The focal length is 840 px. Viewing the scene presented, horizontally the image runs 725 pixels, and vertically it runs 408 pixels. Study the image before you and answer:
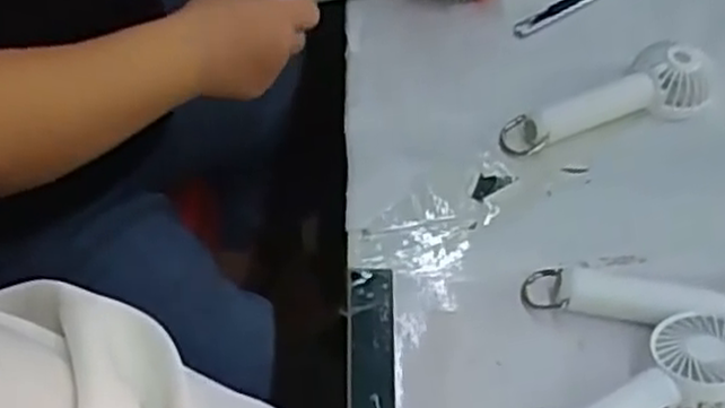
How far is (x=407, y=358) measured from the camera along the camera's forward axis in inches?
18.19

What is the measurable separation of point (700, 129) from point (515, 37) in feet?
0.50

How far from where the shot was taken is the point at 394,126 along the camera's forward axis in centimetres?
58.5

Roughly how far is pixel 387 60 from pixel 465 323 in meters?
0.22

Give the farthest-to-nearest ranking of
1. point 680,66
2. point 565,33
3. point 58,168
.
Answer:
1. point 565,33
2. point 680,66
3. point 58,168

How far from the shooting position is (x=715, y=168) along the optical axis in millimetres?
565

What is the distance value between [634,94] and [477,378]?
24.7cm

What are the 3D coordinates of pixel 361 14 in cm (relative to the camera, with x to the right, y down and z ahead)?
(0.0, -14.2, 65.8)

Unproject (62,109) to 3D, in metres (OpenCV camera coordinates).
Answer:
(-0.164, -0.051, 0.475)

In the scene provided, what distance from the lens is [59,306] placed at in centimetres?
32.4

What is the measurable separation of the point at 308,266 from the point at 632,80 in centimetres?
57.9

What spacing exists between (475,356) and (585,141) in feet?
0.62

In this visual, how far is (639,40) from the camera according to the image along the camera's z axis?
0.65 metres

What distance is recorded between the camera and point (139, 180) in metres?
0.79

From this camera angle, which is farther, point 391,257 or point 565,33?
point 565,33

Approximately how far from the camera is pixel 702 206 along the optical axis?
0.54 m

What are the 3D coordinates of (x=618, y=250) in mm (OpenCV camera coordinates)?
(157, 29, 512)

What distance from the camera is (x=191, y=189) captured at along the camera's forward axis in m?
0.89

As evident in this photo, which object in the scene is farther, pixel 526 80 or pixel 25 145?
pixel 526 80

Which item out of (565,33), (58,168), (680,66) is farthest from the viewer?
(565,33)

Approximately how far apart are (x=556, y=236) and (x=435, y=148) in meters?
0.10

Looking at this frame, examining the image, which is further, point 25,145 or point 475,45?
point 475,45

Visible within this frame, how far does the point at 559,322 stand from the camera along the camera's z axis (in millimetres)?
476
